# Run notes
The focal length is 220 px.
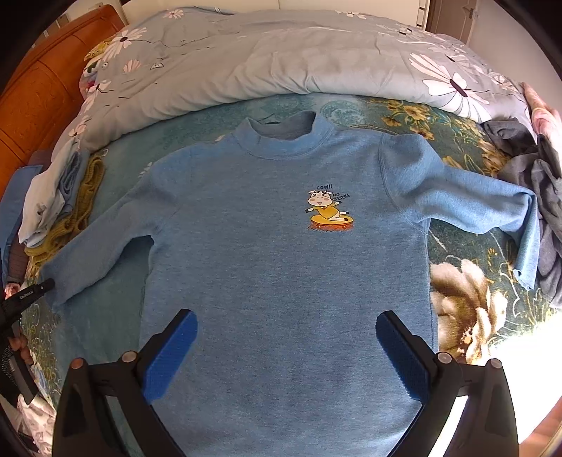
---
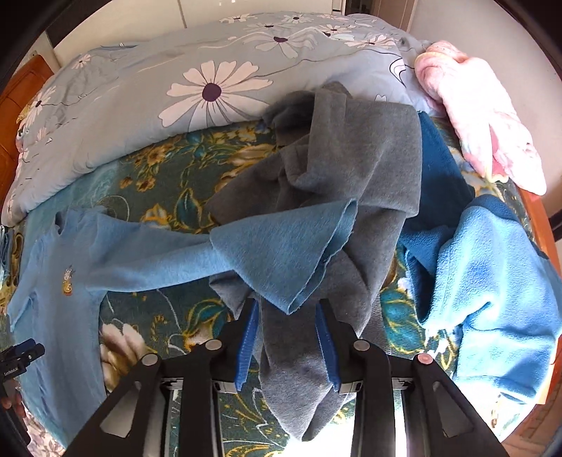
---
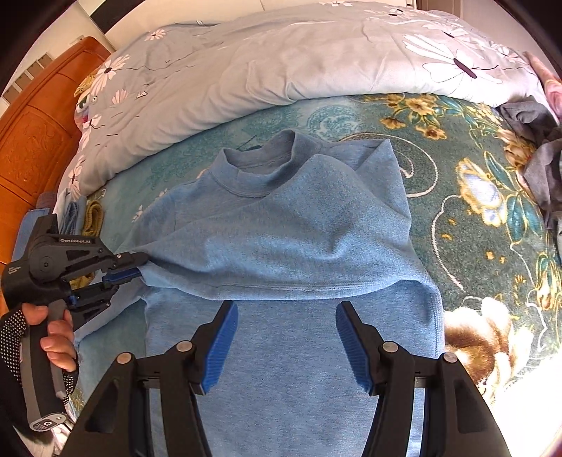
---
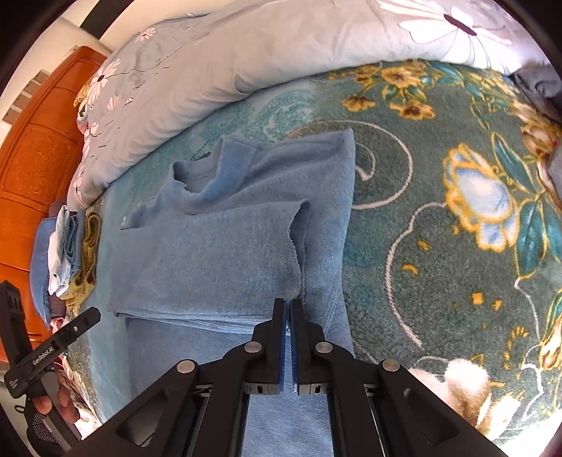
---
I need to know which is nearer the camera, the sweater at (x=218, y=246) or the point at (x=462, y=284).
The point at (x=462, y=284) is in front.
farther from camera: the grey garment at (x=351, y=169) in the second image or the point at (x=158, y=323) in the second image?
The point at (x=158, y=323) in the second image, I'd say.
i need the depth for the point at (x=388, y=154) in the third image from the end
The point at (x=388, y=154) in the third image from the end sits about 6.4 inches away.
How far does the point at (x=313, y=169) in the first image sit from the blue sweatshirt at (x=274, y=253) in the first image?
About 4.6 inches apart.
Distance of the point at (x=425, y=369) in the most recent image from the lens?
4.1 inches from the camera.
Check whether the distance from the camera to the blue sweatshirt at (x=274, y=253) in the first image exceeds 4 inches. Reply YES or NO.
YES.
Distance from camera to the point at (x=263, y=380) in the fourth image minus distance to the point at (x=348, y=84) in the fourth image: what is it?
Around -4.6 inches, I think.
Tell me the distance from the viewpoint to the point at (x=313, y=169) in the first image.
10.0 inches.
